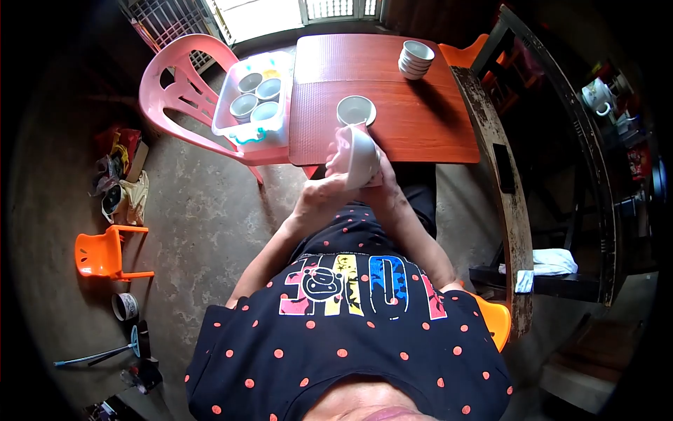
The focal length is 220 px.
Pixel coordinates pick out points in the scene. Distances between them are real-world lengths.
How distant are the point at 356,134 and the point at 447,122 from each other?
1.507 ft

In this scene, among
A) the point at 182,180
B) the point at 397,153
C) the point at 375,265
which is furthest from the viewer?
the point at 182,180

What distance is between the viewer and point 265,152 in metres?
0.700

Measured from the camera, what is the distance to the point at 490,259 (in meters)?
1.046

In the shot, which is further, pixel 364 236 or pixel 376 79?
pixel 376 79

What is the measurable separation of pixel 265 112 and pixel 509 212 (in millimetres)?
855

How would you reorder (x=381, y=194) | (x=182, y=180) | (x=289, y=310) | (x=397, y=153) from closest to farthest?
(x=289, y=310)
(x=381, y=194)
(x=397, y=153)
(x=182, y=180)

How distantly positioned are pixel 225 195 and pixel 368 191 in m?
1.041

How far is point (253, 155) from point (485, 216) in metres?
1.269

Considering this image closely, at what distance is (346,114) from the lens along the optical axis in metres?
0.516

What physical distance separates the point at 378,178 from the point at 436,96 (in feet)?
1.574

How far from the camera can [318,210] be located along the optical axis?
321mm

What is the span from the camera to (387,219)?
13.62 inches

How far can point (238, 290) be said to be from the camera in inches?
14.33

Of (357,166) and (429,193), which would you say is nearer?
(357,166)

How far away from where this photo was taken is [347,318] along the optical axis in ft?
0.687

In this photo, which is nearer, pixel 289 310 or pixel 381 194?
pixel 289 310

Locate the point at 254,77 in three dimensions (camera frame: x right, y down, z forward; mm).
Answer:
(-301, -480, 641)

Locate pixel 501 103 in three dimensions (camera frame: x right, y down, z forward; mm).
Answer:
(1251, -799, 1129)

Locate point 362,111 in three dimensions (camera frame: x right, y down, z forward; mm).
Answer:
(66, -253, 519)

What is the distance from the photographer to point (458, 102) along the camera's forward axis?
0.575m

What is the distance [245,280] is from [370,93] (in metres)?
0.609

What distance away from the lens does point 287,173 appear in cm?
115.1
